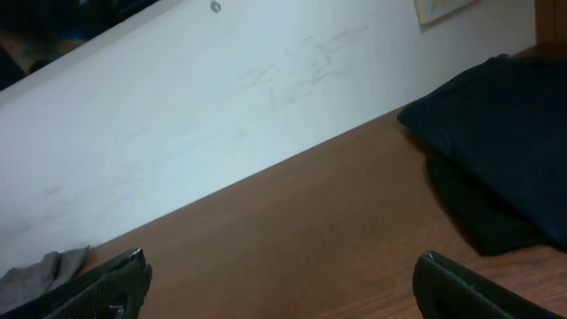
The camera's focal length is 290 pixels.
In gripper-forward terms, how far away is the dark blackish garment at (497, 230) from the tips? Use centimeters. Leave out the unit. 15.2
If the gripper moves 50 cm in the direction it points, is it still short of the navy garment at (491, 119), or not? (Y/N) N.
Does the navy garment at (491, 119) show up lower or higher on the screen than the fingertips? Higher.
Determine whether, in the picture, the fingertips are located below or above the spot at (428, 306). Above.
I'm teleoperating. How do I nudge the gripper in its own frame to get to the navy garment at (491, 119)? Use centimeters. 29.2 right, 4.4 down, 31.6 forward
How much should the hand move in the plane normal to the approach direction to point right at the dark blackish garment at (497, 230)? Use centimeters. 20.9 right, 10.7 down
